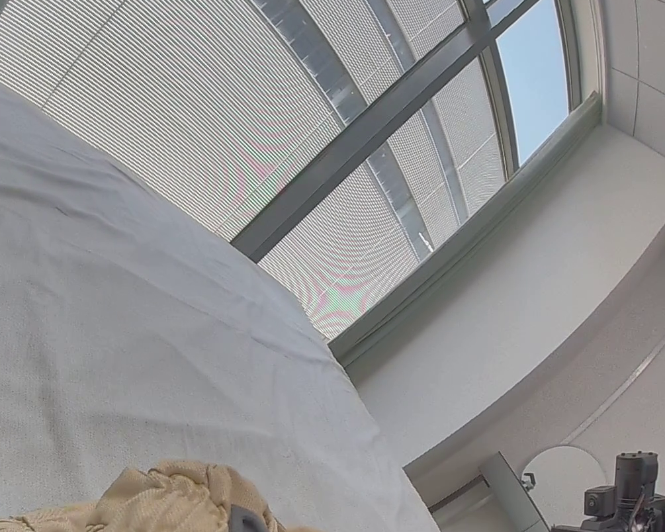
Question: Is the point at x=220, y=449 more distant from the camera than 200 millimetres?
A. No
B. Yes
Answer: B.

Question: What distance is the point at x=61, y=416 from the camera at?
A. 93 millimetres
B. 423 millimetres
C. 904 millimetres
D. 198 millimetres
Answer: D.

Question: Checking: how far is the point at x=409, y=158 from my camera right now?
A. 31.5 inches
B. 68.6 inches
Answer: B.

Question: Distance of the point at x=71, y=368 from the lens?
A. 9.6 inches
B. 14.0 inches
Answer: A.

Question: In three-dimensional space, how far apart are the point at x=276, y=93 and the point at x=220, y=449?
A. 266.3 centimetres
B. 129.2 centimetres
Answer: B.

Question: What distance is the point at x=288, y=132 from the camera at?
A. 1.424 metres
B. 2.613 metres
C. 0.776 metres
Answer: A.

